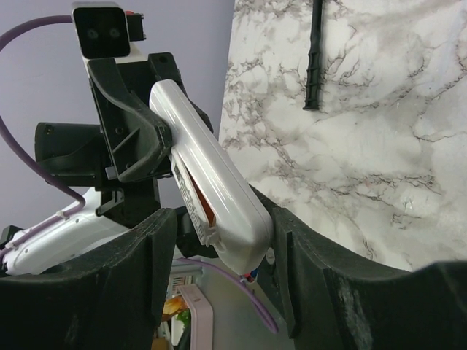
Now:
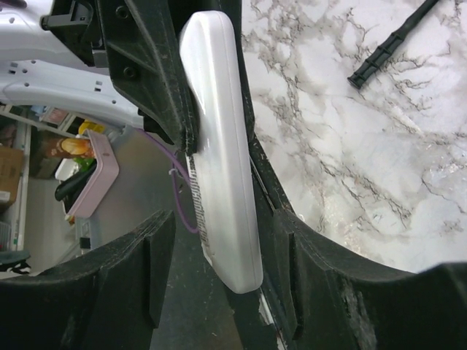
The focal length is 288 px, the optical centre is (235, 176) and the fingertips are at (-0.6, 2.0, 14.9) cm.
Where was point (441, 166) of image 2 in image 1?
[421, 112]
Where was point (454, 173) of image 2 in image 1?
[436, 108]
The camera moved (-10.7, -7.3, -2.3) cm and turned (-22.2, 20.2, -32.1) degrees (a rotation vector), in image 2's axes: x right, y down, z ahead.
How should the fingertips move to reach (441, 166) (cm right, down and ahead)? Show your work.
Match in image 1: (421, 112)
Lens distortion: small
Corrected for the turn = (421, 112) rotated by (22.2, -20.2, 32.1) degrees = (347, 88)
Shift in x = 347 - 441 = -94 px
Pixels from centre = 347 - 235 = 112 px
Depth = (focal length * move right - pixels from centre * move ahead) / shift = (288 * (-10.7) - 112 * (-2.3)) / (-94) = (-3081.6 - (-257.6)) / (-94) = -2824 / (-94) = 30.0 cm
Right of the camera: about 21.8 cm
Down from the camera: about -1.0 cm
Offset = (right, down, depth) - fingertips = (21.8, -1.0, 30.0) - (-0.6, 2.0, 14.9) = (22.4, -3.0, 15.1) cm
Would the fingertips close on that exact spot? no
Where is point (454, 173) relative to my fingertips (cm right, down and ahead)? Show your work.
Match in image 1: (436, 108)
Lens distortion: small
Corrected for the turn = (436, 108) rotated by (22.2, -20.2, 32.1) degrees = (358, 92)
Shift in x = 358 - 454 = -96 px
Pixels from centre = 358 - 235 = 123 px
Depth = (focal length * move right - pixels from centre * move ahead) / shift = (288 * (-10.7) - 123 * (-2.3)) / (-96) = (-3081.6 - (-282.9)) / (-96) = -2798.7 / (-96) = 29.2 cm
Right of the camera: about 22.6 cm
Down from the camera: about -0.3 cm
Offset = (right, down, depth) - fingertips = (22.6, -0.3, 29.2) - (-0.6, 2.0, 14.9) = (23.2, -2.3, 14.3) cm
Would the fingertips close on that exact spot? no
